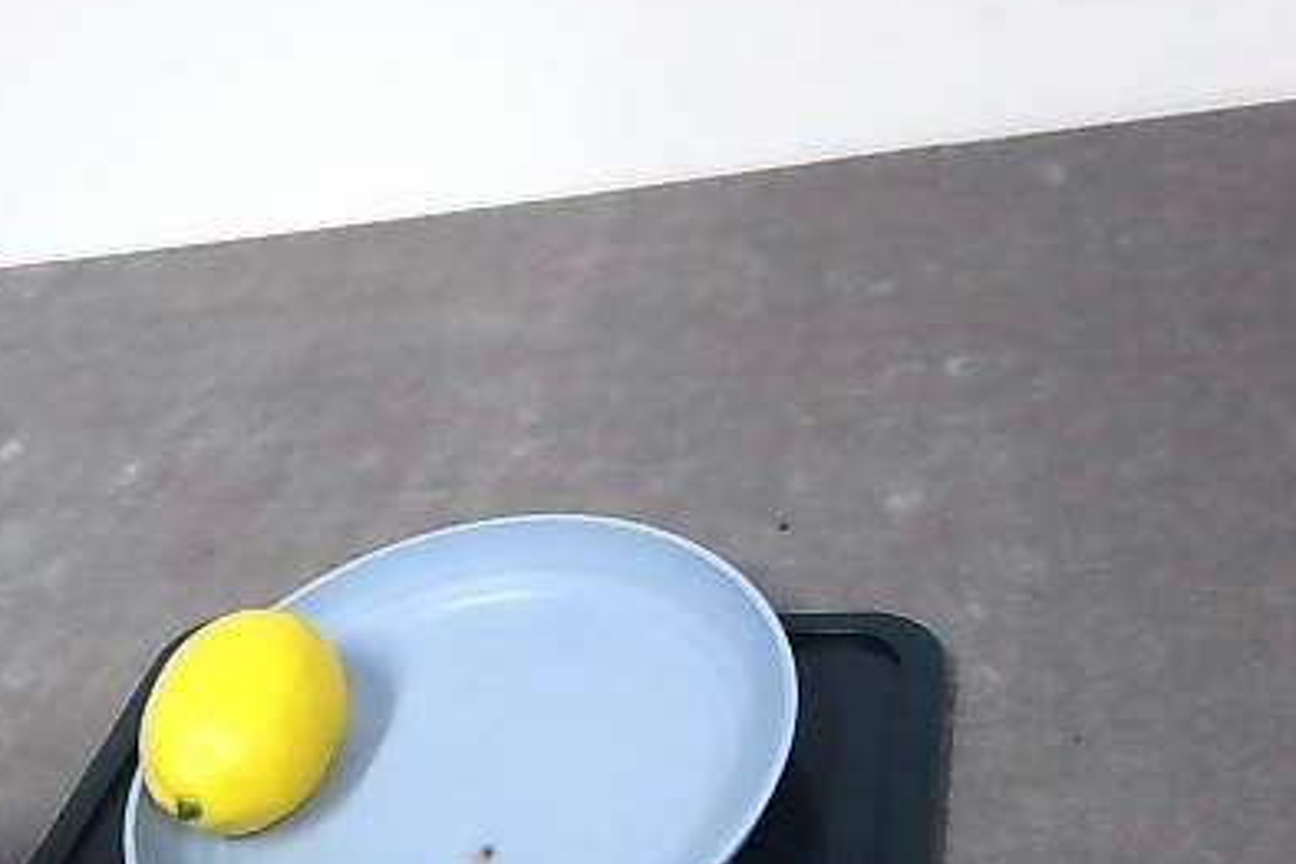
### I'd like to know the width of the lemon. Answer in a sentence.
A gripper closing on the lemon needs an opening of about 2 inches.

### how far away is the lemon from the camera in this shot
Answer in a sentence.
From the viewpoint of this photo, the lemon is 17 inches away.

